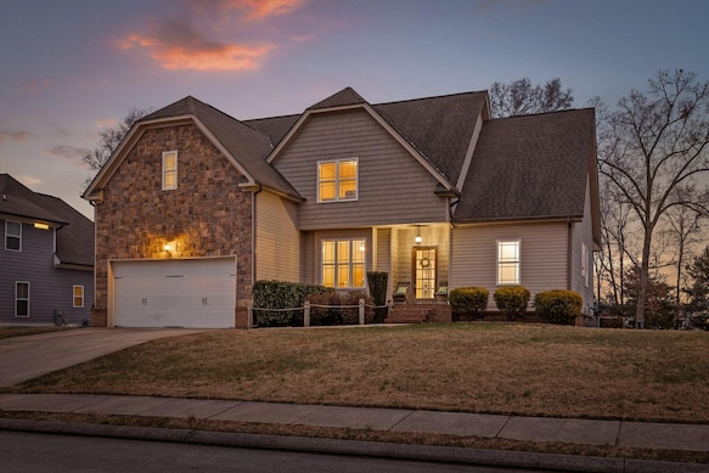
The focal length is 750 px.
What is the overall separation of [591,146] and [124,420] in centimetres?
2178

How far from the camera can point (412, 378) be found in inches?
551

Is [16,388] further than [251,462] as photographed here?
Yes

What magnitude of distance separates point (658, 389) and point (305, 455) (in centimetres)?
604

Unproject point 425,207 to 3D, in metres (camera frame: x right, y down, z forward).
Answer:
(2.48, -1.02, 26.22)

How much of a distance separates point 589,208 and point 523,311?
846 centimetres

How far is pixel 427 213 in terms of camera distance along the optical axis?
26143mm

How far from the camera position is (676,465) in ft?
27.5

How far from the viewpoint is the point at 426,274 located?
90.8ft

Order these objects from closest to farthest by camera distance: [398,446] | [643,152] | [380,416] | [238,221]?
[398,446]
[380,416]
[238,221]
[643,152]

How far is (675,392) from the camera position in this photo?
39.2 ft

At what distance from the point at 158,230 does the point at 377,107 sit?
452 inches

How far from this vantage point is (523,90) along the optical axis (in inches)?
1756

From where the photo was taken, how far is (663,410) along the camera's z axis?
1105 centimetres

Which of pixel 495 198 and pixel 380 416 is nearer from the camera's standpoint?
pixel 380 416

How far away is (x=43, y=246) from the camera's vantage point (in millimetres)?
36869

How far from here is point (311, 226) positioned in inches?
1102

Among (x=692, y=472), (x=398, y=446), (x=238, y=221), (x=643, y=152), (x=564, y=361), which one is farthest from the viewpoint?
(x=643, y=152)

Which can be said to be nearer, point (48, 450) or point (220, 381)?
point (48, 450)

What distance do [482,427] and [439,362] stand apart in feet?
14.6

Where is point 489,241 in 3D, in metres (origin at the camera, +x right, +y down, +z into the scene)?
(4.73, 0.17, 26.16)

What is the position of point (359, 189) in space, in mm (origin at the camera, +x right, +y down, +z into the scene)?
(180, -1736, 27377)

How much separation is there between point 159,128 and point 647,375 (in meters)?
19.7
